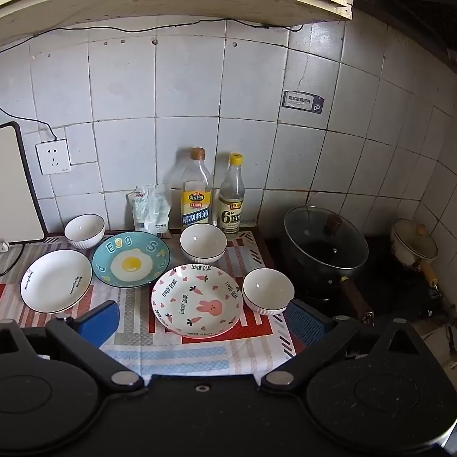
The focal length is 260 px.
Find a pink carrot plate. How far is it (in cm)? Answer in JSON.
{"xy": [197, 300], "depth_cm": 58.4}
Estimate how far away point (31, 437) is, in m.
0.032
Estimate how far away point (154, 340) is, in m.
0.509
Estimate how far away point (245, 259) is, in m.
0.704
